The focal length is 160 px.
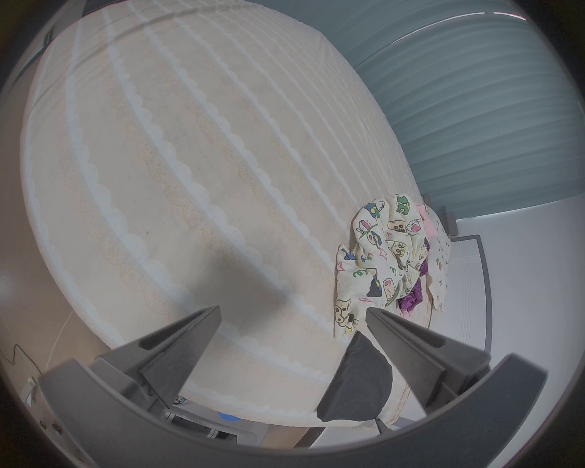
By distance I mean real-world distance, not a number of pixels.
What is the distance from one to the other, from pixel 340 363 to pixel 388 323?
0.830 feet

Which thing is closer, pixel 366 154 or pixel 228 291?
pixel 228 291

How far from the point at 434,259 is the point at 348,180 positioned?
842mm

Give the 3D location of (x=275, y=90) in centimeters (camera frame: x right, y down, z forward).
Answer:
(-2.9, -25.8, 22.3)

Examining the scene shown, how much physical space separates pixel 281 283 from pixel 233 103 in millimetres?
250

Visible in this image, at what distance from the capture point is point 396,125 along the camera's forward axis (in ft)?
3.353

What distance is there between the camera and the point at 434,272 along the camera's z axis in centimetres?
68.5

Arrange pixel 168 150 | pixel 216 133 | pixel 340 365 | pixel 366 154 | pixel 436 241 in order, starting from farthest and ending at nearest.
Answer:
pixel 436 241 → pixel 366 154 → pixel 340 365 → pixel 216 133 → pixel 168 150

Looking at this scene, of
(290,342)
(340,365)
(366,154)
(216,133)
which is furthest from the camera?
(366,154)

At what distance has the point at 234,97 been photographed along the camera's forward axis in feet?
0.569

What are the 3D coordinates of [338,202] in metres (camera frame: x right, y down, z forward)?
(0.085, -0.057, 0.277)

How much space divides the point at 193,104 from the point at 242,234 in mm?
174

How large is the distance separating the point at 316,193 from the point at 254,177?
10.3cm

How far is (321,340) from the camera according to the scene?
0.211 metres

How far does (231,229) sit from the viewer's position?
0.515 feet

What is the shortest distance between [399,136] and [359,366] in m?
1.599

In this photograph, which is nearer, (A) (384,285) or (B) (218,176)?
(B) (218,176)

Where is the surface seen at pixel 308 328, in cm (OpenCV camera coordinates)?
(2.4, 13.2, 20.0)

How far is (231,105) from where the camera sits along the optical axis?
17.0 centimetres

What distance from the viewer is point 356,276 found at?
21.9 cm

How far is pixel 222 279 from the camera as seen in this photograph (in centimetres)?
14.3

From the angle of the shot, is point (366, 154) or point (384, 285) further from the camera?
point (366, 154)

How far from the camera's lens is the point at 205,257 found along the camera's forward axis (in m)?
0.137
